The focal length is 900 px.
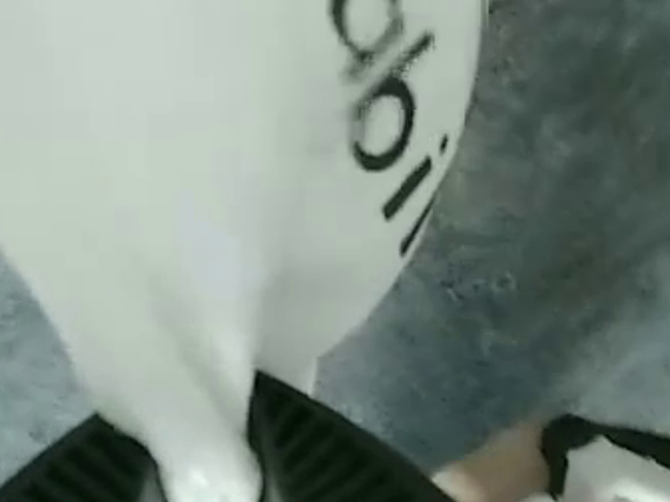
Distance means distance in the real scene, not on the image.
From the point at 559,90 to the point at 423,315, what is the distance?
0.189ft

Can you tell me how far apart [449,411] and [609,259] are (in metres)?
0.05

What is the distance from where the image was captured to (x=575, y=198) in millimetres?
198

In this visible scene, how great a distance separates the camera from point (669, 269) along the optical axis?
0.694 ft

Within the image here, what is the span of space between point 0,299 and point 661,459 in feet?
0.55

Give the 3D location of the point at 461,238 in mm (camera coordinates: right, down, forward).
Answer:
(27, -3, 199)

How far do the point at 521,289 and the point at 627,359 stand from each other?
3.6cm

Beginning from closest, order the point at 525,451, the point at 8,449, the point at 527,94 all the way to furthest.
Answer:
the point at 527,94
the point at 8,449
the point at 525,451

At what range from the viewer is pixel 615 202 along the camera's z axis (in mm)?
200

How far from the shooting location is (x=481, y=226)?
198 millimetres

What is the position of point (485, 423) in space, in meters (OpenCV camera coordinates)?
(0.037, 0.042, 0.226)

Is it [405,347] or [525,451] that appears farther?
[525,451]

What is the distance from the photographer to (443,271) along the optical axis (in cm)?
20.2

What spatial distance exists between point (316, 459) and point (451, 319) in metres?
0.10

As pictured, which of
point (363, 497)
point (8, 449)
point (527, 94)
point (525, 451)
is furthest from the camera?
point (525, 451)

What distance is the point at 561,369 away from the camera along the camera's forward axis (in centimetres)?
22.1

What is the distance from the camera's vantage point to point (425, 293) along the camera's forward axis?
204 millimetres

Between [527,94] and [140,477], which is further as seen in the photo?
[527,94]

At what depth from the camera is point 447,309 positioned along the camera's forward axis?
20.7cm

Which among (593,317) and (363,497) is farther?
(593,317)

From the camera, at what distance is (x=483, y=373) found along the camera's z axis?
8.57 inches

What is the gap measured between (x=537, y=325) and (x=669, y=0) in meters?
0.08

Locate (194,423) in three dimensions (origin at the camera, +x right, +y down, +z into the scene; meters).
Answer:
(-0.019, 0.023, 0.118)
